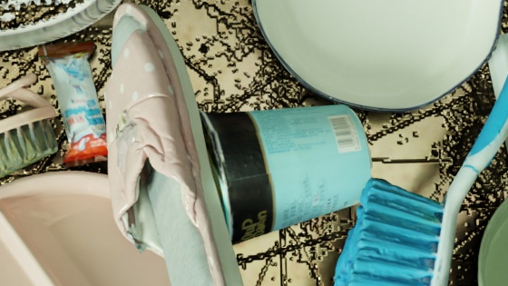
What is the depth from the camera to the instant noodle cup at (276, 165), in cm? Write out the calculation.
Opposite edges: (216, 181), (367, 141)
Actual span parallel to the image plane ≈ 12.0 cm
Apparent span = √((367 - 216)² + (181 - 141)²) = 156 px
Focal length ≈ 830 px
Distance = focal length · actual span / apparent span = 830 · 12.0 / 156 = 63.8 cm
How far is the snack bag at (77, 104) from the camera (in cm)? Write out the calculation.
Opposite edges: (64, 42), (84, 164)
Actual span parallel to the image plane ≈ 9.9 cm
Apparent span = √((84 - 64)² + (164 - 42)²) = 124 px
Distance = focal length · actual span / apparent span = 830 · 9.9 / 124 = 66.3 cm
